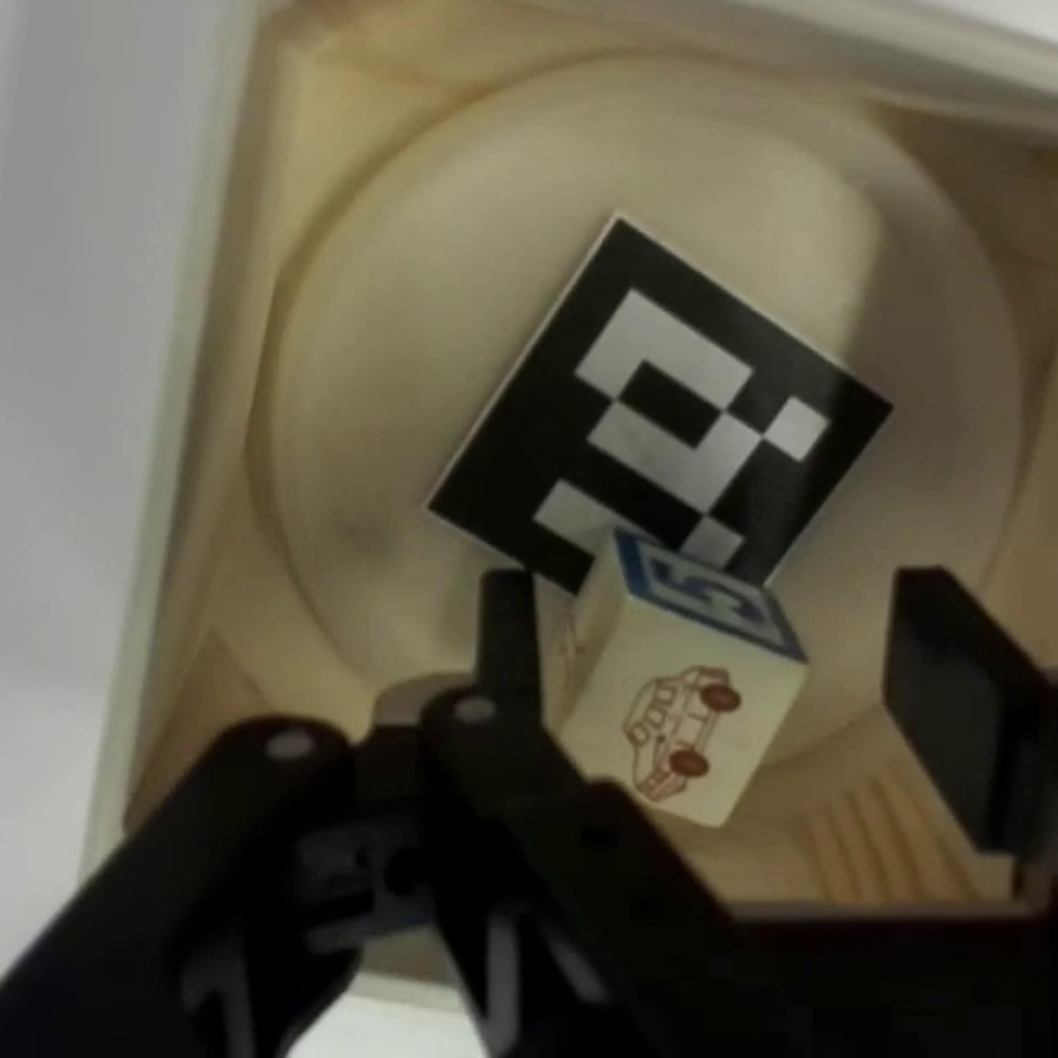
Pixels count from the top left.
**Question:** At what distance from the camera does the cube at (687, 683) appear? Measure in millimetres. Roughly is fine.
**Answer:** Approx. 165 mm

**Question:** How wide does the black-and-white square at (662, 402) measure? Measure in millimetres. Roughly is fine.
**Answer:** Approx. 53 mm

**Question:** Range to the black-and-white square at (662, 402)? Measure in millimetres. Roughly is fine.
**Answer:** Approx. 182 mm

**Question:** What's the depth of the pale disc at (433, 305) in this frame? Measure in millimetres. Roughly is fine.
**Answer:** Approx. 177 mm

